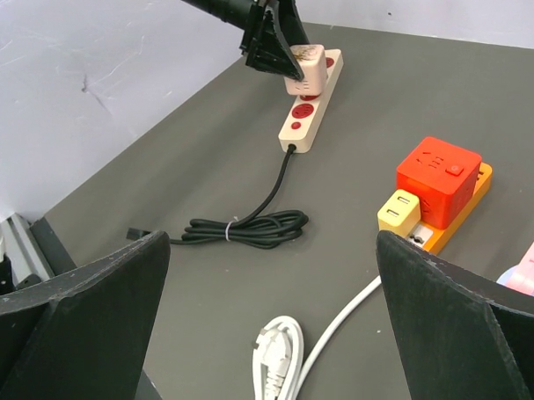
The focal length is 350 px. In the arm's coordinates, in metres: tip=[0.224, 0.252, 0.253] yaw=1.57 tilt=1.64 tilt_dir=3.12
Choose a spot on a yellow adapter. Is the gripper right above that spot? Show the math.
Yellow adapter: pixel (400, 208)
Where the gripper would land: (348, 388)
Offset right in the image: about 0.079 m
Offset up in the image: about 0.130 m
Image right, in the arm's axes = (cos(yaw), sin(yaw)) = (cos(1.57), sin(1.57)) = (0.001, 1.000)
Image up, in the arm's axes = (-sin(yaw), cos(yaw)) = (-1.000, 0.001)
Move = offset right * image right + offset up * image up = 0.079 * (0.001, 1.000) + 0.130 * (-1.000, 0.001) = (-0.130, 0.079) m
Target = tip + move = (0.224, 0.252) + (-0.130, 0.079) = (0.094, 0.331) m
Distance to move = sqrt((-0.130)^2 + 0.079^2) = 0.152 m
Lined up (within 0.02 m)? 0.152 >= 0.02, so no
